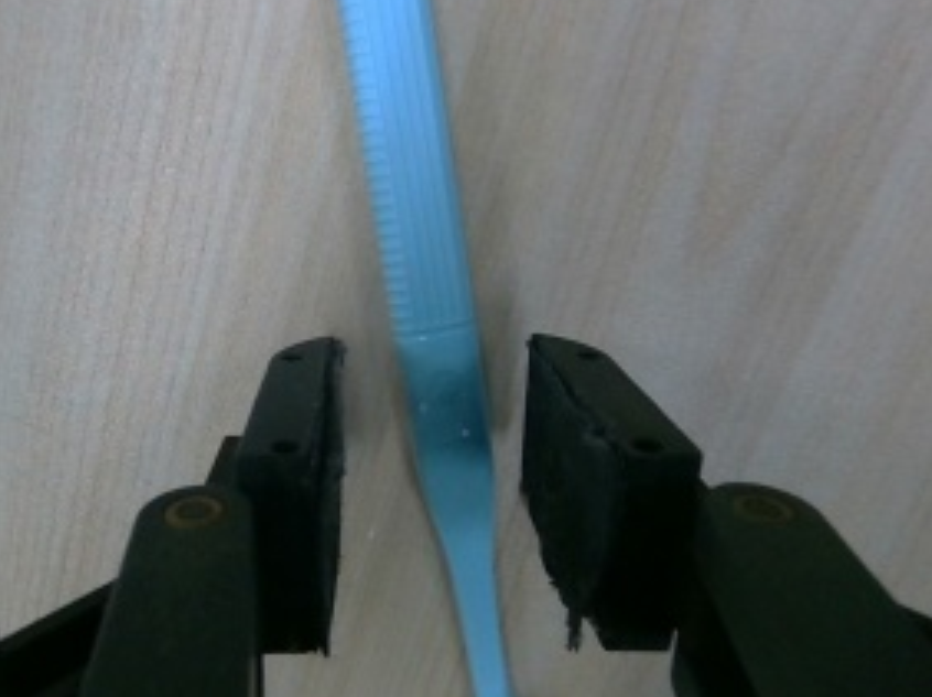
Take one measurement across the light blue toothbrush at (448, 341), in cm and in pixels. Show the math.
Actual size: about 1.2 cm
Endpoints: (399, 348), (478, 337)
Size in the image = sqrt((478 - 399)^2 + (348 - 337)^2) = 80 px
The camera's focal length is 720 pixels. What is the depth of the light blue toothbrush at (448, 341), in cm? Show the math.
Distance from the camera = focal length * actual size / size in the image = 720 * 1.2 / 80 = 10.8 cm
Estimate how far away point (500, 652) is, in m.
0.128
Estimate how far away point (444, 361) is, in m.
0.111
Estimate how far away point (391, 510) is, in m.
0.123
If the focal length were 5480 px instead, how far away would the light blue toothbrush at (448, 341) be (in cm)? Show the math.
Distance from the camera = focal length * actual size / size in the image = 5480 * 1.2 / 80 = 82.2 cm
